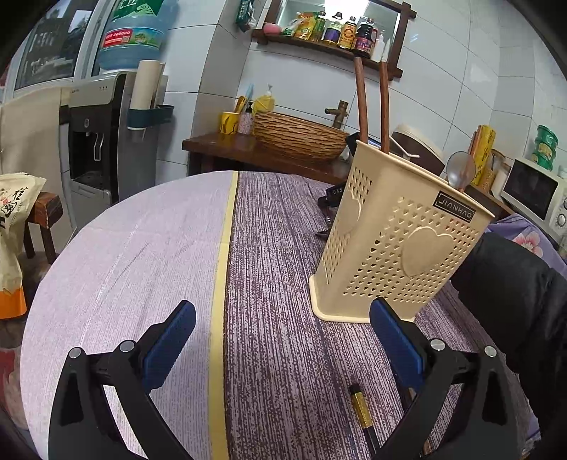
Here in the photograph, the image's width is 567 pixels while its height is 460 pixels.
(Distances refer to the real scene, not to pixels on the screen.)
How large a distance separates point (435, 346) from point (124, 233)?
29.8 centimetres

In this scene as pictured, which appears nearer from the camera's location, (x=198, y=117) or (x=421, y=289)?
(x=421, y=289)

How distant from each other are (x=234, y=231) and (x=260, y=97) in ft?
3.08

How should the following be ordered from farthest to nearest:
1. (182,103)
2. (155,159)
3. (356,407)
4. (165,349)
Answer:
(155,159)
(182,103)
(356,407)
(165,349)

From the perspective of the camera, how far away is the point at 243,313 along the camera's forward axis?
0.18m

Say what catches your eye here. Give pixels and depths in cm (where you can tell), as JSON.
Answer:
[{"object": "cream perforated utensil holder", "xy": [397, 240], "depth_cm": 14.3}, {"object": "gold band", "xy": [361, 410]}, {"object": "spoon", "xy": [460, 171], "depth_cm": 16.9}, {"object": "water dispenser", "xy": [106, 141]}]

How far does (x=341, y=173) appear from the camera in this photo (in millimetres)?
725

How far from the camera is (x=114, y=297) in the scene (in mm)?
146

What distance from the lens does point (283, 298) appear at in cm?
20.6

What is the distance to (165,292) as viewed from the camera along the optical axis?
0.564 ft

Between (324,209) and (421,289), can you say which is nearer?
(421,289)

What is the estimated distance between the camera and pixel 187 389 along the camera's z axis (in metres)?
0.11

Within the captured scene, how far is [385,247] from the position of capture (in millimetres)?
147

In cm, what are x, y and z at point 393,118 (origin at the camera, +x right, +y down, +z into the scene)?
(57.8, -62.6, 90.5)

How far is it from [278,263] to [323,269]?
0.194ft

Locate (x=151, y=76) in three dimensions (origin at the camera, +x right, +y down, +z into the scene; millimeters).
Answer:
(-395, -483, 420)

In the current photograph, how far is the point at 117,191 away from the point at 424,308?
0.90 meters

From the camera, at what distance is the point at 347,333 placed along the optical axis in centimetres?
18.6
